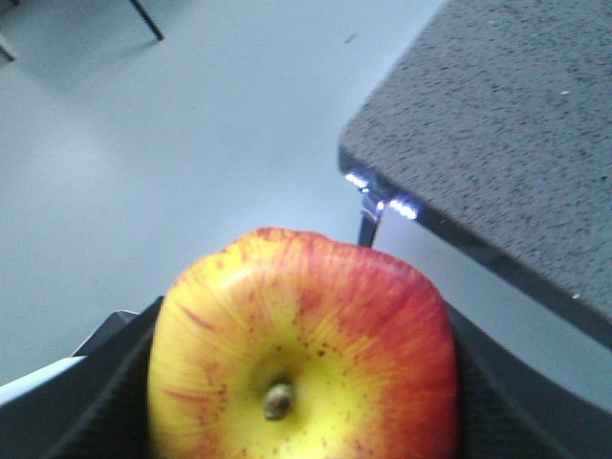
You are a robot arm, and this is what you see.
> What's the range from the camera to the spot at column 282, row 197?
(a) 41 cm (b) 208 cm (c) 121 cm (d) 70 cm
(c) 121 cm
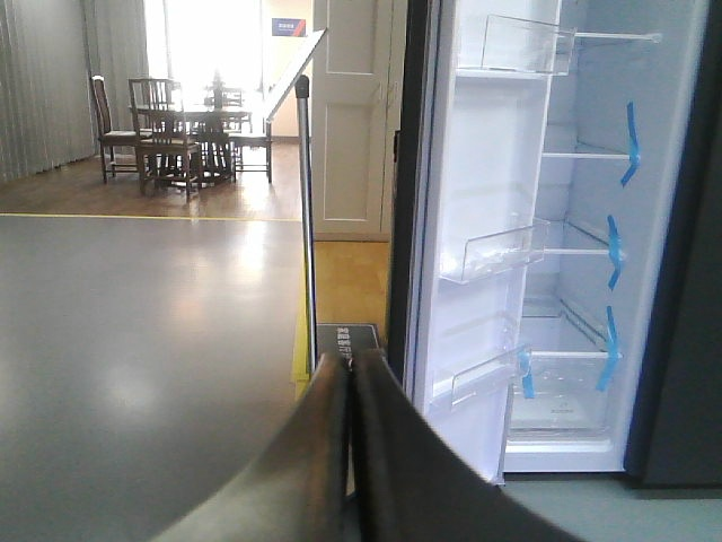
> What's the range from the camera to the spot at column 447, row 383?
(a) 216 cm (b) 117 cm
(b) 117 cm
